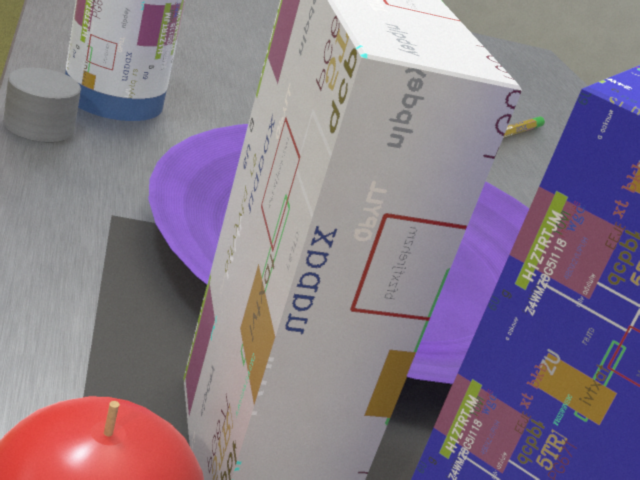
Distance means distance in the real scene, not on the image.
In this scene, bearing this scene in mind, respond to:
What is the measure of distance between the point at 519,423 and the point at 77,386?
0.619ft

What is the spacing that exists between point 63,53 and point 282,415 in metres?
0.43

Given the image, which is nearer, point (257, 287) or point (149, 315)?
point (257, 287)

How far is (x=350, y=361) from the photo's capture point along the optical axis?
25.4cm

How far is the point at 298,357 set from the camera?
0.25 meters

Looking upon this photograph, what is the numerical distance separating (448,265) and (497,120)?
4.2 cm

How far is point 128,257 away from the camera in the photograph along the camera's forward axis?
43.2 centimetres

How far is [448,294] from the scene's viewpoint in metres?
0.47

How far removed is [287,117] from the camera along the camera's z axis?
0.26m

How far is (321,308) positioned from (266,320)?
0.81 inches

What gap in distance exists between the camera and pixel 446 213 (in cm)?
23.4

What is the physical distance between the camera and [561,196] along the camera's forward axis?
0.658ft

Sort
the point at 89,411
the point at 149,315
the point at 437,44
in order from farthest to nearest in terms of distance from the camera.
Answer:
1. the point at 149,315
2. the point at 89,411
3. the point at 437,44

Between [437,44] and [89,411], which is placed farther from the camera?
[89,411]

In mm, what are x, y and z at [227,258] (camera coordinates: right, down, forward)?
(-32, 6, 318)

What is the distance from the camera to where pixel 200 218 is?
456mm

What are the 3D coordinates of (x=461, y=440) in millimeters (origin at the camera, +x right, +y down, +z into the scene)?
(35, 50, 233)

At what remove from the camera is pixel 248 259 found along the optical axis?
0.942 feet

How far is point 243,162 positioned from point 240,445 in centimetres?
9.8

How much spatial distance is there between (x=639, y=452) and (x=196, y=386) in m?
0.18

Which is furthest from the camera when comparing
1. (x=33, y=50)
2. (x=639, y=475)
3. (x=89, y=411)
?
(x=33, y=50)

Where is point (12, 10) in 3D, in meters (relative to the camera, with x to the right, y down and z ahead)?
(-0.816, -0.609, 2.474)
